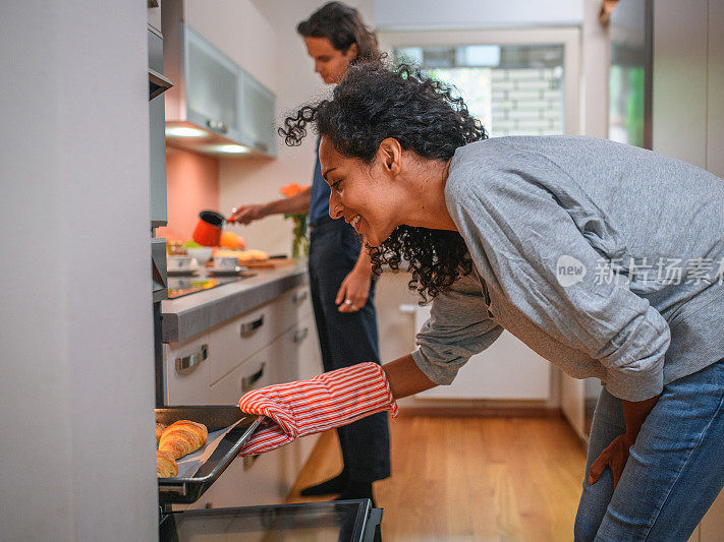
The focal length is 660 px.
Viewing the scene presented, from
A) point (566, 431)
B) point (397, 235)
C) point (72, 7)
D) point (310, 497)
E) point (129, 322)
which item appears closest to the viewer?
point (72, 7)

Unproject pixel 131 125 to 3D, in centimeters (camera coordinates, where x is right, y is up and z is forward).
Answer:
(-24, 15, 69)

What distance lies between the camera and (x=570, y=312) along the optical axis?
30.7 inches

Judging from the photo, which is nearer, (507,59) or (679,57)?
(679,57)

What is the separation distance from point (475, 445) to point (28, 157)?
8.71ft

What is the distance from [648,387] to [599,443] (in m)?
0.37

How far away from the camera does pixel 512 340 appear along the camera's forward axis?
3267 mm

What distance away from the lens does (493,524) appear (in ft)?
6.93

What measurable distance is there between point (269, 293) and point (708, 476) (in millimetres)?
1382

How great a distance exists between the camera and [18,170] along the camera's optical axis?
0.55 m

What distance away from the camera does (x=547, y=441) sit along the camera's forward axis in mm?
2998

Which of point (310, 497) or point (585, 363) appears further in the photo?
point (310, 497)

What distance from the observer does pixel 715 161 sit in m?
1.49

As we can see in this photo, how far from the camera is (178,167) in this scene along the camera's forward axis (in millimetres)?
3060

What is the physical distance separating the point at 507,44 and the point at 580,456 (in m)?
2.12

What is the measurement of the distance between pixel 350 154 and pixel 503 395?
2600 millimetres

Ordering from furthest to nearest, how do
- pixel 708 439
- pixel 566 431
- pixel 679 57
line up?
1. pixel 566 431
2. pixel 679 57
3. pixel 708 439

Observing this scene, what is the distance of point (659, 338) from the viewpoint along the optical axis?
80 centimetres

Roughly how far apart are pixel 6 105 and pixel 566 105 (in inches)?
131

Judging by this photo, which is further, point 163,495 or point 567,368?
point 567,368

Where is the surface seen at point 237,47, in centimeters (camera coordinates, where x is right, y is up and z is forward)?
(-53, 96, 285)

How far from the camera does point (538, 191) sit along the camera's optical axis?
0.79 metres

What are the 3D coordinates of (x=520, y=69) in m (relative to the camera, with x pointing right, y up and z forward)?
(0.85, 1.08, 3.54)
